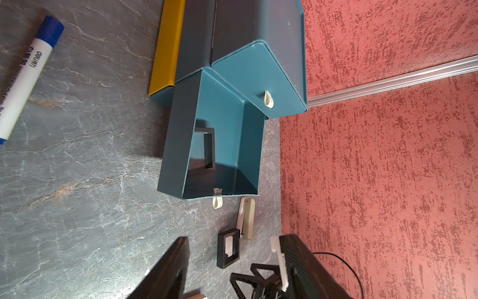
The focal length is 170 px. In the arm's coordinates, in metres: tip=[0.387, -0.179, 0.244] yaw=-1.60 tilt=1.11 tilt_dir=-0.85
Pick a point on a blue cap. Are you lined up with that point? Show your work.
Blue cap: at (50, 30)
Going straight down, the gripper lands at: (93, 208)
Error right in the picture: about -0.070 m
Error up in the picture: about 0.194 m
Picture right, in the arm's axes = (cos(yaw), sin(yaw)) = (cos(-1.60), sin(-1.60)) = (-0.029, -1.000)
Picture up, in the arm's axes = (-sin(yaw), cos(yaw)) = (1.000, -0.029)
Move = error right * picture right + error up * picture up = -0.070 * (-0.029, -1.000) + 0.194 * (1.000, -0.029) = (0.196, 0.064) m
Goal = tip + move = (0.387, -0.179) + (0.196, 0.064) = (0.583, -0.115) m
Distance to move = sqrt(0.196^2 + 0.064^2) = 0.206 m
Lined up (within 0.02 m)? 0.206 >= 0.02, so no
